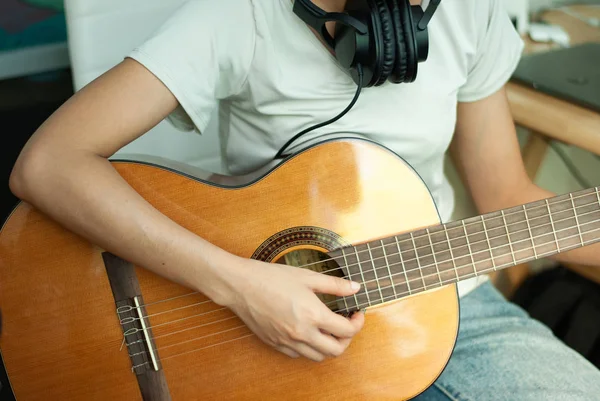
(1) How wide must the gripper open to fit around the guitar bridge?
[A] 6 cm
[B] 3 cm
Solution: B
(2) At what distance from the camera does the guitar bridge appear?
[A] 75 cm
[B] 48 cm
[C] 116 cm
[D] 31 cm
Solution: C
